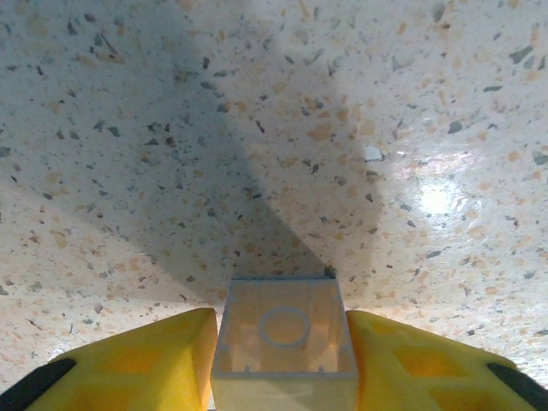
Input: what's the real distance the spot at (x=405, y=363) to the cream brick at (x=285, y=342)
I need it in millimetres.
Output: 28
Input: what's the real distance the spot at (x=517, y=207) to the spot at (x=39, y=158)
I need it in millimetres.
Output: 119
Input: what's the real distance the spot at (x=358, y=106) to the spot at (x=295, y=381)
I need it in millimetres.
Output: 61
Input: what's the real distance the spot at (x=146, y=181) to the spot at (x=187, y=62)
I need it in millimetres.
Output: 30
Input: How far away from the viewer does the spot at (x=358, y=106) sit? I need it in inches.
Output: 2.9
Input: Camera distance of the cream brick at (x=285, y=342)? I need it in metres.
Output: 0.082
